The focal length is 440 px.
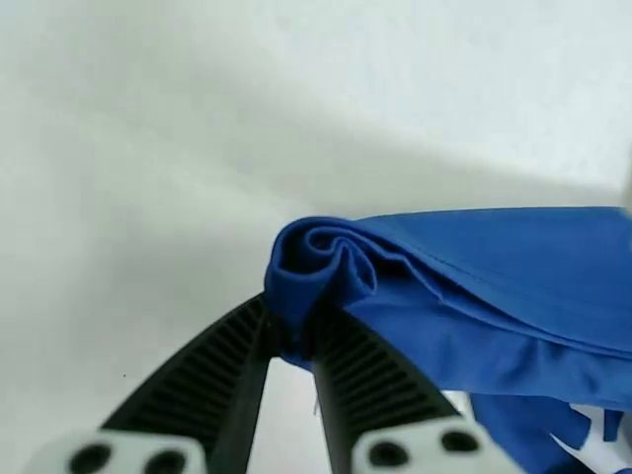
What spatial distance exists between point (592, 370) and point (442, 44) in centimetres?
17.2

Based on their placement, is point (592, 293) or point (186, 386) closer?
point (186, 386)

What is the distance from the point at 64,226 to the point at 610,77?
0.295 m

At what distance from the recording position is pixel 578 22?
0.726ft

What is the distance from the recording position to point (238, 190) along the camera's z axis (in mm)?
238

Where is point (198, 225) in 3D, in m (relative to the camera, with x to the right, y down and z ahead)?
(-0.063, -0.006, 0.240)

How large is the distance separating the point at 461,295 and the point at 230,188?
128 millimetres

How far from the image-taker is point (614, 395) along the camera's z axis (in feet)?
0.663

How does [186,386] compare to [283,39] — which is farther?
[283,39]

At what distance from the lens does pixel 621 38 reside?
22.0 centimetres

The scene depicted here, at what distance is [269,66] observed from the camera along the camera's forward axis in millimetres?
236

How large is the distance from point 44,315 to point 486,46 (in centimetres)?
27.6

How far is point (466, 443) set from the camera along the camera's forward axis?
0.076m

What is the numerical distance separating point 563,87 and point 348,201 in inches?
4.73

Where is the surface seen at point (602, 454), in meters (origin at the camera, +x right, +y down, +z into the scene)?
(0.139, 0.105, 0.214)

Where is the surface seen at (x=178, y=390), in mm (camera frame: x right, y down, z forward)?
(-27, 30, 89)

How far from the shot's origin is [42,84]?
0.249m

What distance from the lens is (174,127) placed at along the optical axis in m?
0.241

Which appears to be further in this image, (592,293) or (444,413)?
(592,293)

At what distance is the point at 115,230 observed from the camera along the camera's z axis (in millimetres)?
245

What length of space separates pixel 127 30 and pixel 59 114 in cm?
6.0
